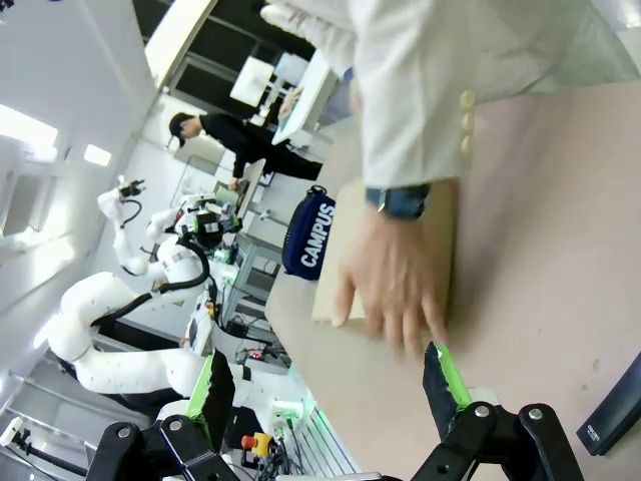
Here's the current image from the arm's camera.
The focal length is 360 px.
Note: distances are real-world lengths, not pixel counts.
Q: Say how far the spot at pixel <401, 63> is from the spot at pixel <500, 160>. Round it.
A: 23 cm
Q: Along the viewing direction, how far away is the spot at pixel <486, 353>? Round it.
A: 38 cm
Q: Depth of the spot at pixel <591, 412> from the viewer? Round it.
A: 23 cm
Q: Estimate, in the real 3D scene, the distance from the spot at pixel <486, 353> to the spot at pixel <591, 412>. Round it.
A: 15 cm
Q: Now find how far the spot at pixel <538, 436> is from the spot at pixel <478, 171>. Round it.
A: 48 cm
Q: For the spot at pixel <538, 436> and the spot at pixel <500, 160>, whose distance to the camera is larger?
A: the spot at pixel <500, 160>
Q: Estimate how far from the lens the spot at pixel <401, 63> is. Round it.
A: 31 cm
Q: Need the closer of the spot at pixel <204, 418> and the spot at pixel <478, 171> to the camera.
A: the spot at pixel <204, 418>
